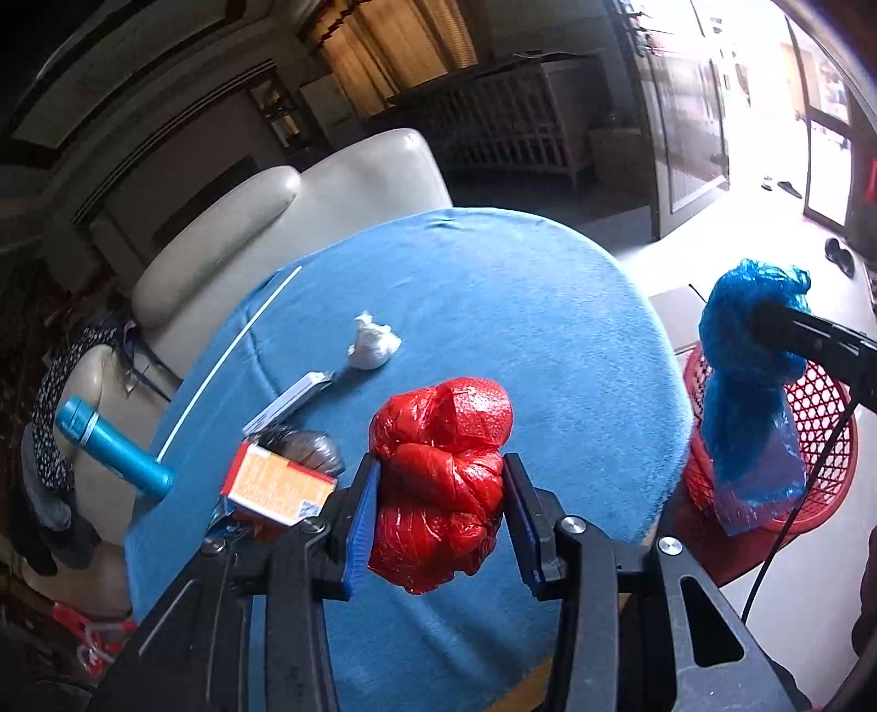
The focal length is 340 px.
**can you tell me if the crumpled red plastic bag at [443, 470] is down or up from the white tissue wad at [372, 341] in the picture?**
Down

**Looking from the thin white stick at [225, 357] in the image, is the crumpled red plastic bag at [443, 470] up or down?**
Down

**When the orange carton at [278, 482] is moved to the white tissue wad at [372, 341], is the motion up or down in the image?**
Up

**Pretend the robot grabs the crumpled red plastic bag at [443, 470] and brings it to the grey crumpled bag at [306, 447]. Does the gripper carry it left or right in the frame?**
Left

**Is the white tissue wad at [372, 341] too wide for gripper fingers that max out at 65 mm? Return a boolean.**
False

